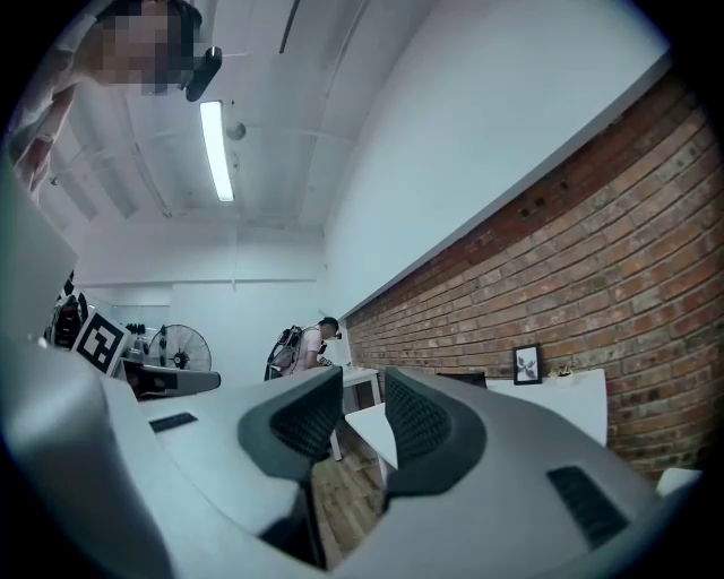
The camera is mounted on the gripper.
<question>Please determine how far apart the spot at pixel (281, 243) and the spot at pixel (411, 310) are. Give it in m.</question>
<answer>That's roughly 2.451 m.</answer>
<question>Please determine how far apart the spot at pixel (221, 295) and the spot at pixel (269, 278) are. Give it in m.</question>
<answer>That's roughly 0.768 m.</answer>
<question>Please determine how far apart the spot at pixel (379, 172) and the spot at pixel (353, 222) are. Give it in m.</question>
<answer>That's roughly 0.607 m.</answer>
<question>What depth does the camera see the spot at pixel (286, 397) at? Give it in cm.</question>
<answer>Looks like 6.6 cm.</answer>
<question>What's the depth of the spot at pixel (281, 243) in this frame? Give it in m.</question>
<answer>About 2.653 m from the camera.</answer>
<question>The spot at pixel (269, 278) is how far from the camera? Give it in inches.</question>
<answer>Depth: 94.2 in.</answer>
